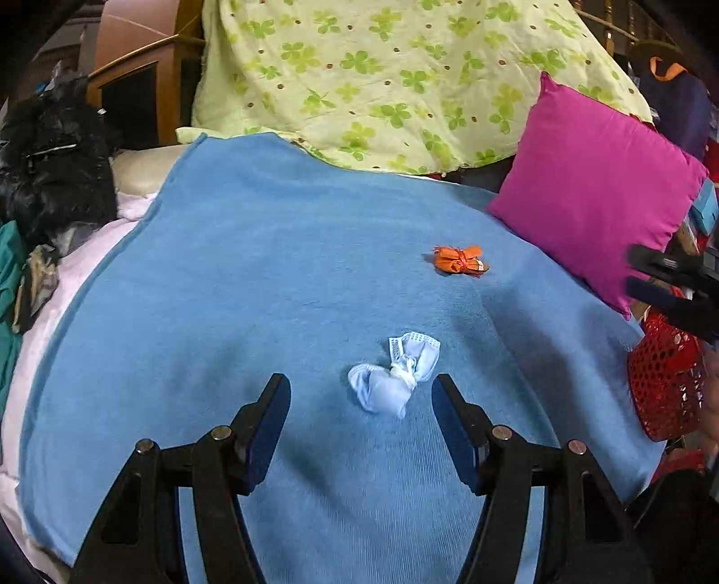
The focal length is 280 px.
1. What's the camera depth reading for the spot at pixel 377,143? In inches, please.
roughly 27.7 inches
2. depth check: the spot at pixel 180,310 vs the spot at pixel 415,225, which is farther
the spot at pixel 415,225
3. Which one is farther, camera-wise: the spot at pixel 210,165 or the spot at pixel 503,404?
the spot at pixel 210,165
